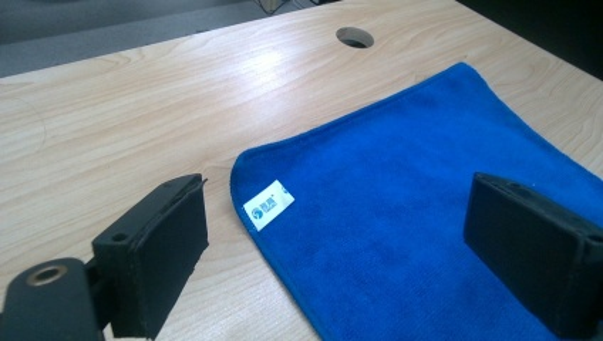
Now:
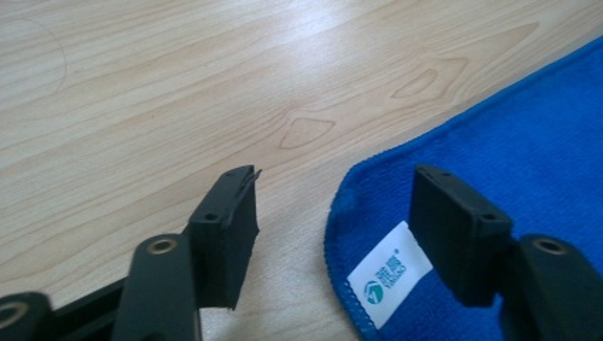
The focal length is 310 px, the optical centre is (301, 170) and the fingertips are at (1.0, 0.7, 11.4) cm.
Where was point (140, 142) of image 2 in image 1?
[99, 184]
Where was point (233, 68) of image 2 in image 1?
[169, 133]
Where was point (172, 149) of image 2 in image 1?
[122, 189]
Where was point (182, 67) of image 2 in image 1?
[132, 132]
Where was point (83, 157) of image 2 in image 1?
[58, 195]
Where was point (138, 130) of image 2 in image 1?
[98, 176]
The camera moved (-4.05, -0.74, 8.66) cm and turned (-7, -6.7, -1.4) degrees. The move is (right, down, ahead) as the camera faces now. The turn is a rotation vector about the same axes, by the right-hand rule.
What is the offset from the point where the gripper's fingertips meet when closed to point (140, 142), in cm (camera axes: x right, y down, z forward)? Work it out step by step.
Same point in image 1: (99, 184)
Lens distortion: small
Without the rotation = (99, 184) rotated by (7, 6.7, 1.4) degrees = (147, 142)
Parallax in x = 147 - 140 = 7 px, too small to triangulate
Estimated depth: about 14.3 cm
Right of the camera = (x - centre x) * depth / focal length = (140 - 301) * 14.3 / 310 = -7.4 cm
Down from the camera = (y - centre y) * depth / focal length = (142 - 170) * 14.3 / 310 = -1.3 cm
From the fingertips = (right, down, depth) - fingertips = (-7.4, -1.3, 14.3) - (1.0, 0.7, 11.4) = (-8.4, -2.0, 2.9) cm
If I closed now, would that point be between the fingertips? no
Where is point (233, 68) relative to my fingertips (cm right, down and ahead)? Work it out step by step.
Same point in image 1: (169, 133)
Lens distortion: small
Without the rotation = (169, 133) rotated by (7, 6.7, 1.4) degrees = (209, 93)
Parallax in y = 93 - 68 = 25 px
Pixels from centre = 93 - 170 = -77 px
Depth = (focal length * move down - pixels from centre * move ahead) / parallax = (310 * (-0.74) - (-77) * 8.66) / 25 = (-229.4 - (-666.82)) / 25 = 437.42 / 25 = 17.5 cm
Right of the camera = (x - centre x) * depth / focal length = (233 - 301) * 17.5 / 310 = -3.8 cm
Down from the camera = (y - centre y) * depth / focal length = (68 - 170) * 17.5 / 310 = -5.8 cm
From the fingertips = (right, down, depth) - fingertips = (-3.8, -5.8, 17.5) - (1.0, 0.7, 11.4) = (-4.8, -6.5, 6.1) cm
If I closed now, would that point be between the fingertips? no
